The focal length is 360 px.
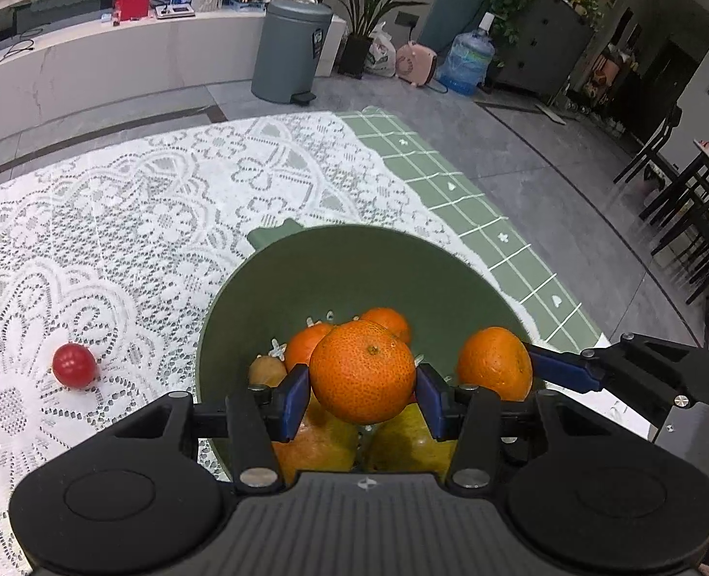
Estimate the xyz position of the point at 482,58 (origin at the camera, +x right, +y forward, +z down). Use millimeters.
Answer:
(776, 1802, -1410)

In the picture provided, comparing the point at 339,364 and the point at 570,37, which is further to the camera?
the point at 570,37

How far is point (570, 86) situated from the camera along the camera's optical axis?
3.184m

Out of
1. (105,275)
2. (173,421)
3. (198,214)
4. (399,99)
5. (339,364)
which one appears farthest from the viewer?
(399,99)

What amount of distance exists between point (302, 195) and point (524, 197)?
1335 millimetres

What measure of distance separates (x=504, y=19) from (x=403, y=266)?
248.7 cm

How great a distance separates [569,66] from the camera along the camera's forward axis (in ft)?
7.869

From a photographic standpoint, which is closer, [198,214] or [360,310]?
[360,310]

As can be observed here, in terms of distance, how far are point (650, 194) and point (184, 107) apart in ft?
11.642

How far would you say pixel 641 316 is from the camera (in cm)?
119.7

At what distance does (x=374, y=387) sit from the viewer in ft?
0.436

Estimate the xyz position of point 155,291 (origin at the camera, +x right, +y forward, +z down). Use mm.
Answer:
(-154, 250, 3)

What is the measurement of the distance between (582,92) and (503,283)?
4.830m

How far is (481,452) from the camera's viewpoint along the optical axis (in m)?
0.067

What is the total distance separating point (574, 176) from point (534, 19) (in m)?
1.210

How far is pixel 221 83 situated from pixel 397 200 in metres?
1.313

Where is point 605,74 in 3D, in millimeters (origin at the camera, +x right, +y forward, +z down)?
(3315, 3300, -2839)

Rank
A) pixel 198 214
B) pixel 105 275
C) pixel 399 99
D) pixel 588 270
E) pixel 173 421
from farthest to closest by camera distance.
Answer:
pixel 399 99 > pixel 588 270 > pixel 198 214 > pixel 105 275 > pixel 173 421

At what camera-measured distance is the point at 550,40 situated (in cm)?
200.6

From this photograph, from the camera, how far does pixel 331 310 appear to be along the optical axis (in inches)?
10.67

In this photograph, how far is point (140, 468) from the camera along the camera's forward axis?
0.184 feet

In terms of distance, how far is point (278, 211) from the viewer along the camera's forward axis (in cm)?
33.6

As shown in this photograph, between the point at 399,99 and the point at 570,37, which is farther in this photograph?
the point at 570,37
